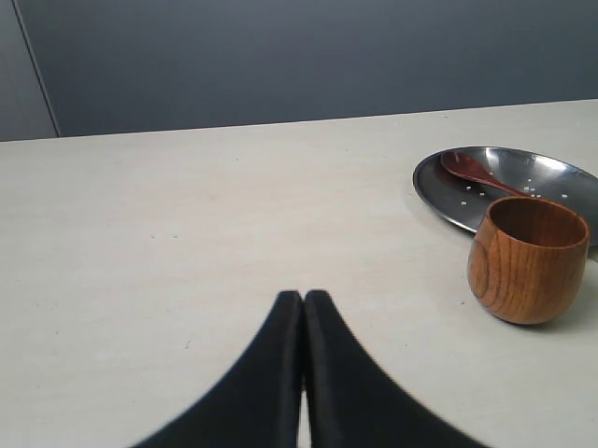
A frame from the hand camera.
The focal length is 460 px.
In three-dimensional space, how far apart are the point at (313, 106) and the point at (416, 340) in cm?
=> 66.4 centimeters
In three-dimensional space, how far apart are the point at (52, 140) and the point at (263, 243) in cm?
=> 39.4 centimeters
In three-dimensional space, how far apart are the point at (434, 324) and the point at (268, 306) in cm?
=> 12.8 centimeters
What's the depth to the point at (416, 340) in cm?
=> 33.8 centimeters
Which would the camera see as farther away: the point at (226, 245) or the point at (434, 324)?
=> the point at (226, 245)
For this image, determine the depth of the point at (263, 243). I need it in cm.
=> 43.9 centimeters
